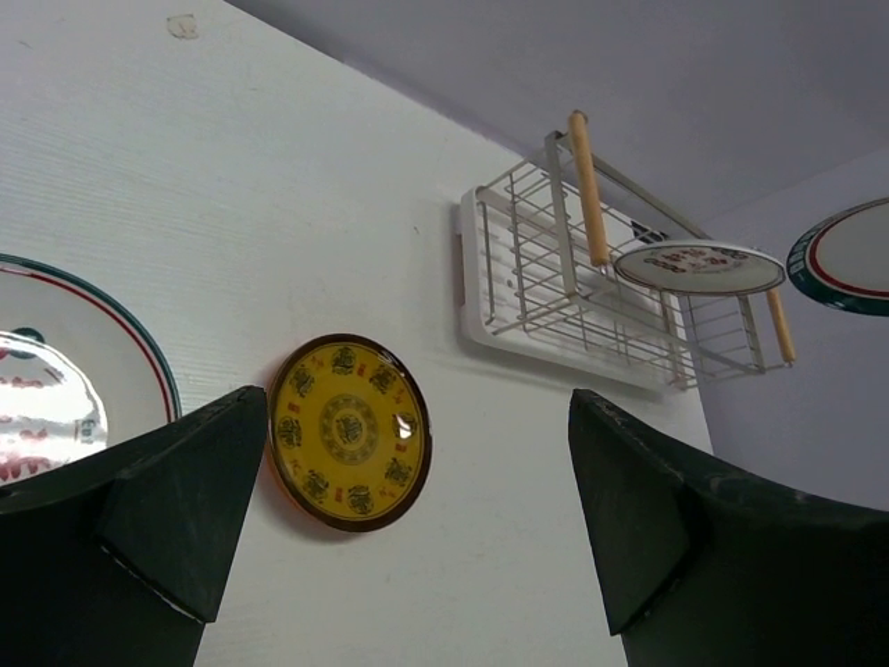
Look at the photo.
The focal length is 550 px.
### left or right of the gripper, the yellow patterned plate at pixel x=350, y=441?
Should be left.

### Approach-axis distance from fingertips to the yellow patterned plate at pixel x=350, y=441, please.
0.125m.

